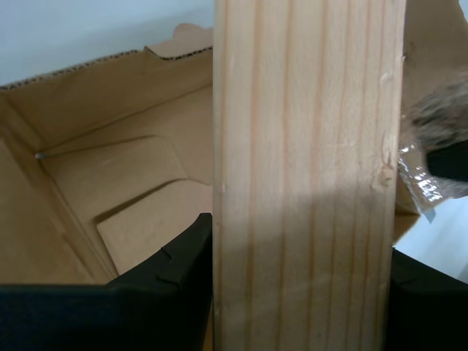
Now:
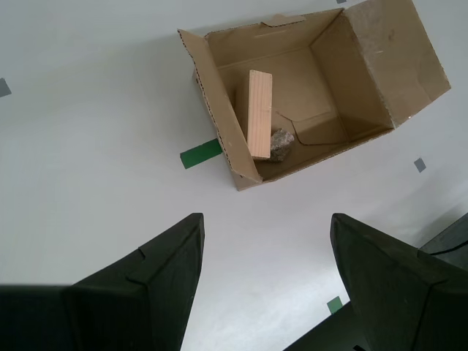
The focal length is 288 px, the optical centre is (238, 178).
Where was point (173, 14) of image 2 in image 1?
out of view
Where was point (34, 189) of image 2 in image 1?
out of view
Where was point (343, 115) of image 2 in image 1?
hidden
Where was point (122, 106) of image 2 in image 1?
out of view
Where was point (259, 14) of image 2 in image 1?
[162, 16]
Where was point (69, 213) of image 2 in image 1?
out of view
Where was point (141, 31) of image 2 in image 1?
out of view
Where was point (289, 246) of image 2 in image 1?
out of view
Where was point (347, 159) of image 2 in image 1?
hidden
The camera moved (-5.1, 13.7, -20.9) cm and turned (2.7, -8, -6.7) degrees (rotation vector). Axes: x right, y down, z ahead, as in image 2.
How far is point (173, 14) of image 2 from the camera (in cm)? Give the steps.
In image 1: out of view, so can't triangulate
Estimated depth ≈ 45.0 cm
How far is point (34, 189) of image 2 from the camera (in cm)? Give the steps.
In image 1: out of view, so can't triangulate
Estimated depth ≈ 36.4 cm
